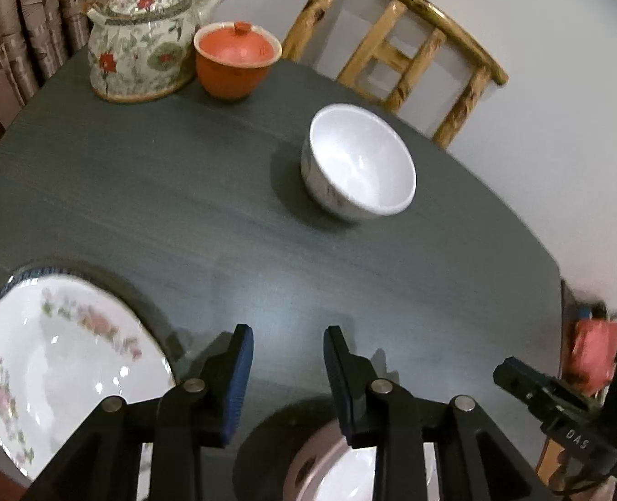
Compute the depth of the white bowl at x=359, y=162 in camera coordinates.
1. 294 mm
2. 147 mm
1.

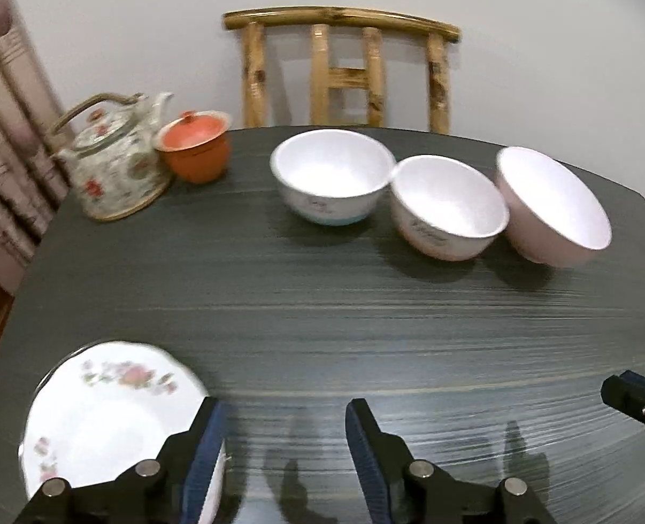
Compute the depth of the flowered teapot at x=113, y=167 in camera coordinates.
1. 306 mm
2. 155 mm
1.

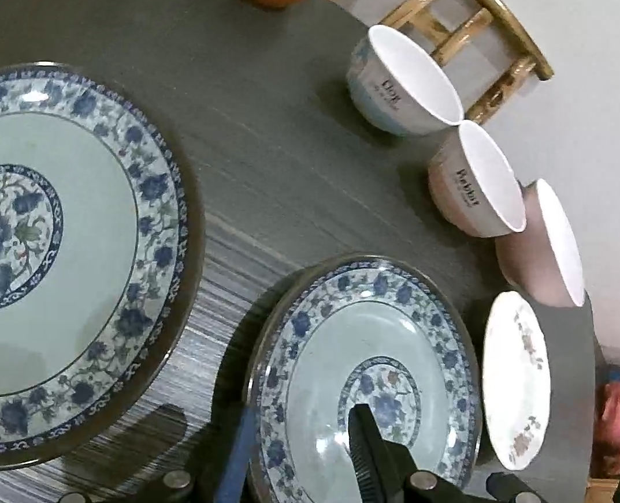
Compute the depth of the smaller blue-patterned plate at x=363, y=380 in camera coordinates.
1. 313 mm
2. 201 mm
2.

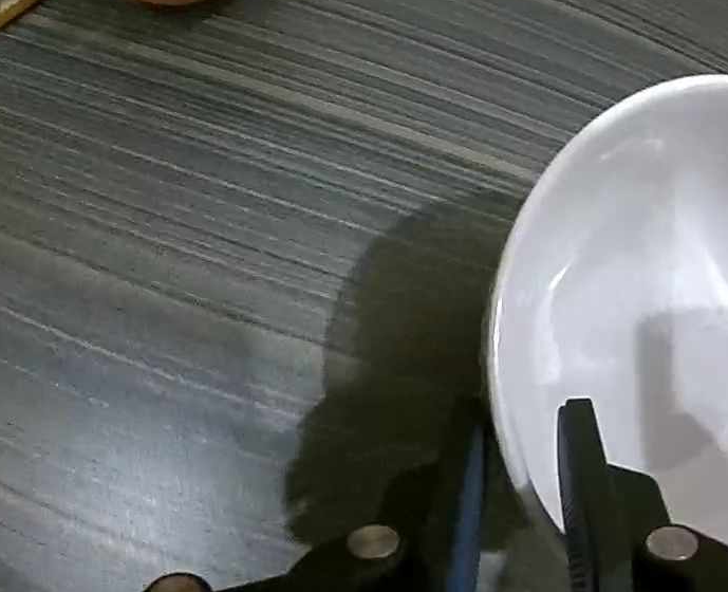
Compute the depth of the bowl at x=717, y=316 in camera coordinates.
1. 23 mm
2. 82 mm
3. 43 mm
4. 156 mm
4.

